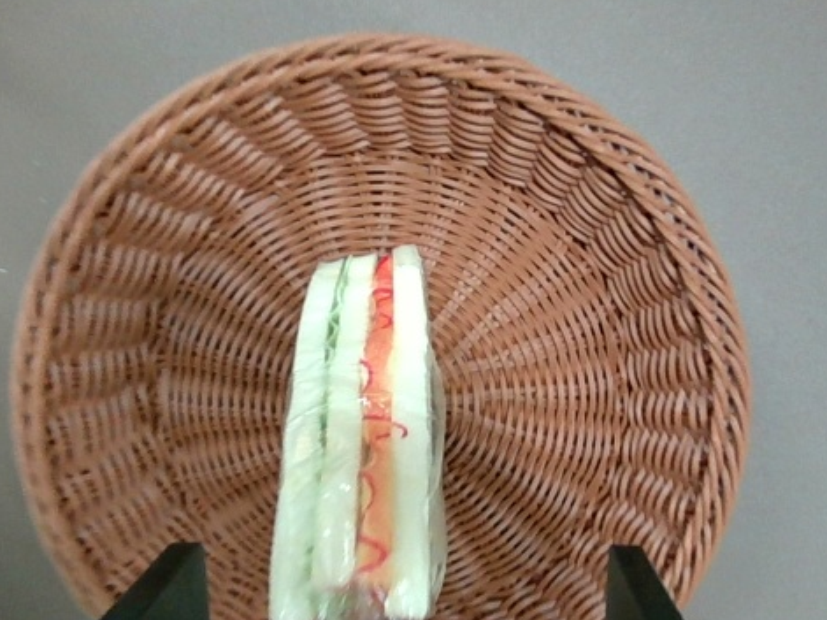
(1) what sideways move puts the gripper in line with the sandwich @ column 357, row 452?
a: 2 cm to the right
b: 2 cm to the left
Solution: b
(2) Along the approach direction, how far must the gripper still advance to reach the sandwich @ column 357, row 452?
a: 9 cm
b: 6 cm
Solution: b
